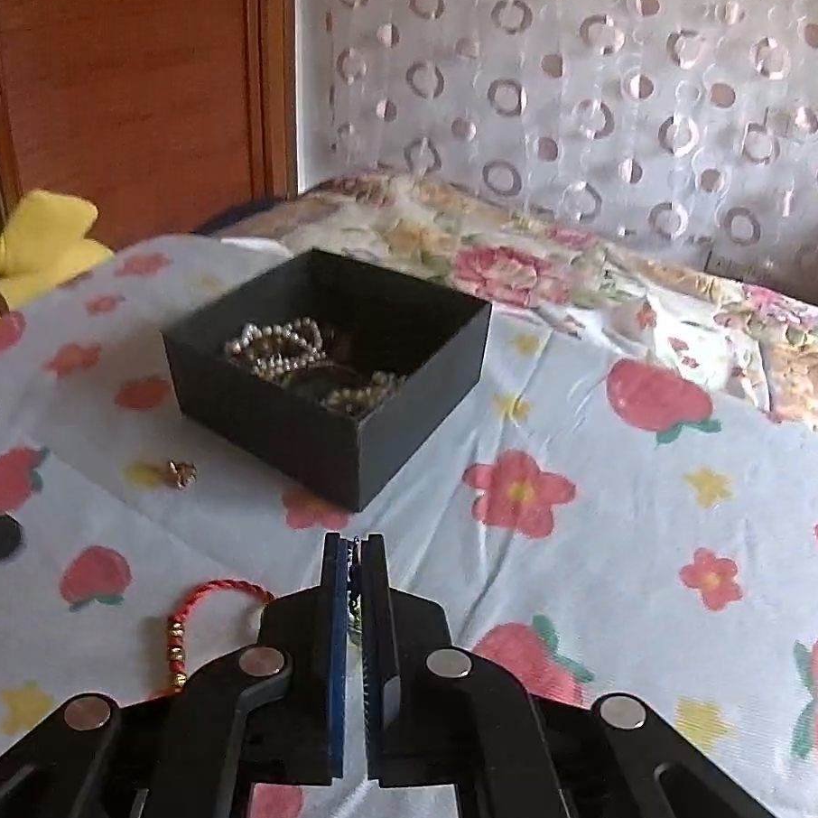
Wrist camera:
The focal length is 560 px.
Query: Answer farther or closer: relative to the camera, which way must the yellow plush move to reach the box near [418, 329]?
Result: closer
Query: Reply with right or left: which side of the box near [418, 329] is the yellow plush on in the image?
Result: left
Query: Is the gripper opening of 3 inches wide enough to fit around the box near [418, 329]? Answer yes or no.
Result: no
